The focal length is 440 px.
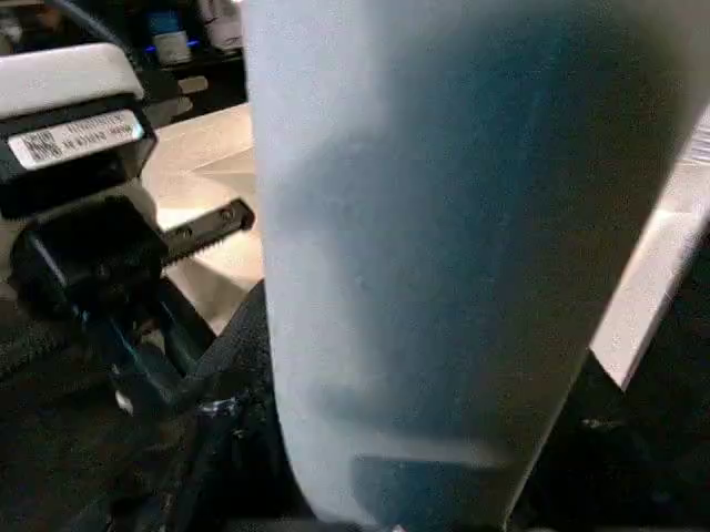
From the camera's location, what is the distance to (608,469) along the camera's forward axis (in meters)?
0.07
